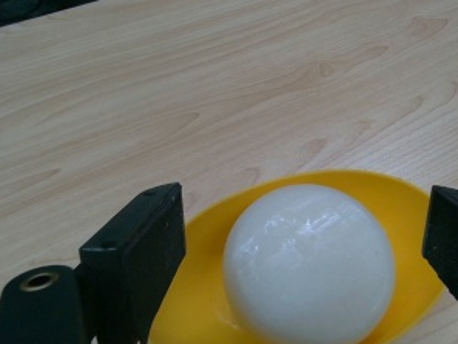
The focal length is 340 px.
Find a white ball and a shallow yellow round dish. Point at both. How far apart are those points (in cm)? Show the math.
White ball: pixel (309, 259), depth ≈ 11.8 cm
Shallow yellow round dish: pixel (199, 338), depth ≈ 12.9 cm
Gap in the image plane ≈ 5.3 cm
Depth gap = 12.9 − 11.8 = 1.1 cm
Distance = √(gap in the image plane² + depth gap²) = √(5.3² + 1.1²) = 5.4 cm
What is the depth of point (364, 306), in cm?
11.3
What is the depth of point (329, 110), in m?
0.239
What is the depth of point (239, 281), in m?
0.120
